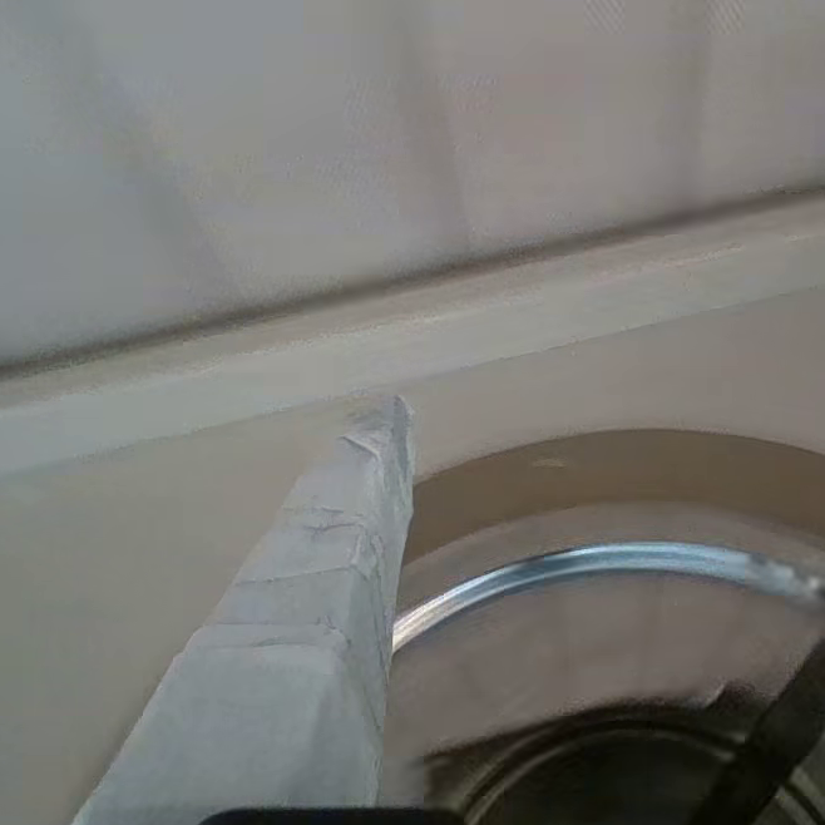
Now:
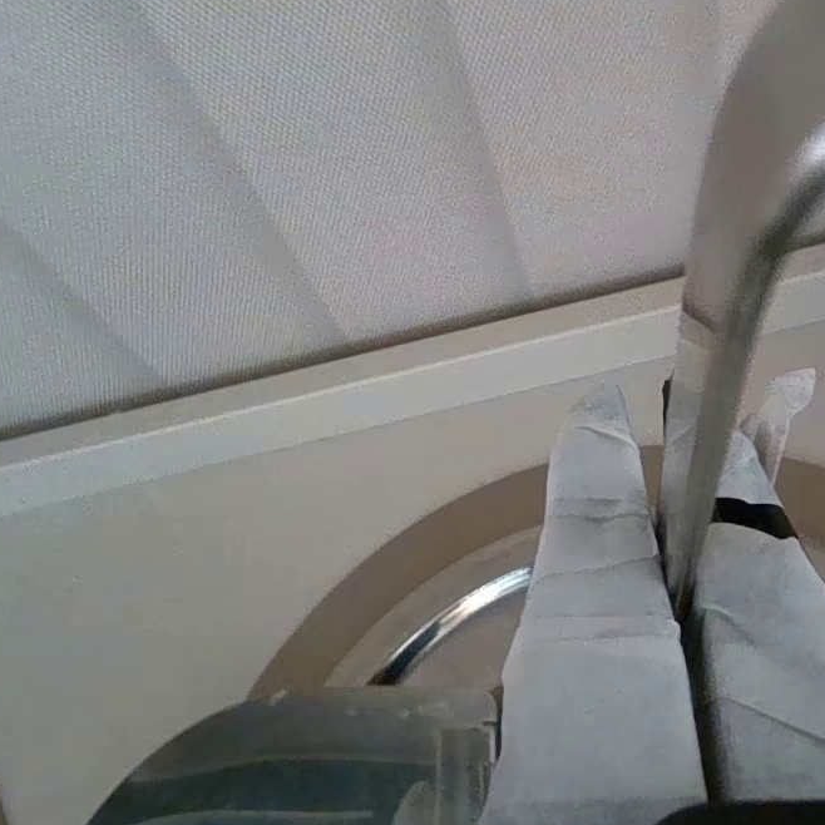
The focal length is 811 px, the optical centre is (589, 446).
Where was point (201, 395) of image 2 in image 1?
[54, 371]
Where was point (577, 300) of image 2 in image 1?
[527, 259]
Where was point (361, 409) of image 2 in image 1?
[263, 389]
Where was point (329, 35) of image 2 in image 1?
out of view
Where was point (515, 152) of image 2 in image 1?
[459, 63]
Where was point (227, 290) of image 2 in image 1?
[84, 233]
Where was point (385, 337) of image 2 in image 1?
[292, 301]
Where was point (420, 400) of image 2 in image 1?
[337, 378]
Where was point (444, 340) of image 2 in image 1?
[366, 304]
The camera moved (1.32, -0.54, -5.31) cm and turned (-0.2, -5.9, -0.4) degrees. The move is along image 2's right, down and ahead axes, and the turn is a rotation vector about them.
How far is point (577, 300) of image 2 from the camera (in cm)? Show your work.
Same point in image 1: (527, 259)
Lens distortion: small
Corrected for the turn = (527, 259) rotated by (0.2, 5.9, 0.4) degrees = (612, 256)
Shift in y = 256 - 300 = -44 px
Pixels from centre = 256 - 446 = -190 px
Depth = (focal length × move down - pixels from centre × move ahead) / shift = (811 × (-0.54) - (-190) × (-5.31)) / (-44) = (-437.94 - 1008.9) / (-44) = -1446.84 / (-44) = 32.9 cm
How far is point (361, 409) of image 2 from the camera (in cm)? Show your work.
Same point in image 1: (263, 389)
Lens distortion: small
Corrected for the turn = (263, 389) rotated by (0.2, 5.9, 0.4) degrees = (357, 386)
Shift in y = 386 - 409 = -23 px
Pixels from centre = 386 - 446 = -60 px
Depth = (focal length × move down - pixels from centre × move ahead) / shift = (811 × (-0.54) - (-60) × (-5.31)) / (-23) = (-437.94 - 318.6) / (-23) = -756.54 / (-23) = 32.9 cm
